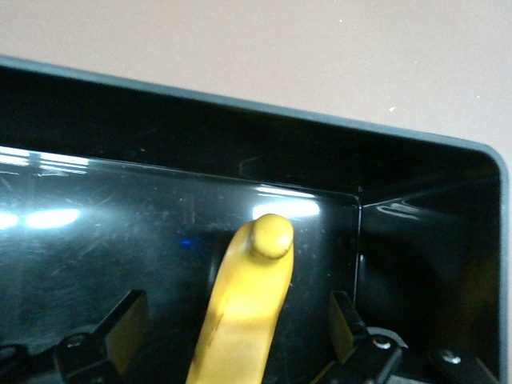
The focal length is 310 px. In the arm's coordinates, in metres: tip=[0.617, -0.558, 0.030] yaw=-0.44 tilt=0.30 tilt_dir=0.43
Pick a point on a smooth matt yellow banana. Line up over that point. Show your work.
Smooth matt yellow banana: pixel (244, 308)
Where the gripper would land: (239, 312)
Error right in the image ~ 0.001 m
Error up in the image ~ 0.005 m
Image right, in the arm's axes = (cos(yaw), sin(yaw)) = (cos(-0.44), sin(-0.44)) = (0.905, -0.426)
Image up, in the arm's axes = (-sin(yaw), cos(yaw)) = (0.426, 0.905)
Move = error right * image right + error up * image up = 0.001 * (0.905, -0.426) + 0.005 * (0.426, 0.905) = (0.003, 0.004) m
New position = tip + move = (0.617, -0.558) + (0.003, 0.004) = (0.620, -0.554) m
Distance to move = sqrt(0.003**2 + 0.004**2) = 0.005 m
Lined up before the move (within 0.02 m)? 0.005 < 0.02, so yes
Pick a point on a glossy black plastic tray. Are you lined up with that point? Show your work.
Glossy black plastic tray: pixel (416, 232)
Where the gripper would land: (239, 312)
Error right in the image ~ 0.096 m
Error up in the image ~ 0.040 m
Image right, in the arm's axes = (cos(yaw), sin(yaw)) = (cos(-0.44), sin(-0.44)) = (0.905, -0.426)
Image up, in the arm's axes = (-sin(yaw), cos(yaw)) = (0.426, 0.905)
Move = error right * image right + error up * image up = 0.096 * (0.905, -0.426) + 0.040 * (0.426, 0.905) = (0.104, -0.005) m
New position = tip + move = (0.617, -0.558) + (0.104, -0.005) = (0.721, -0.563) m
Distance to move = sqrt(0.104**2 + (-0.005)**2) = 0.104 m
Lined up (within 0.02 m)? 0.104 >= 0.02, so no
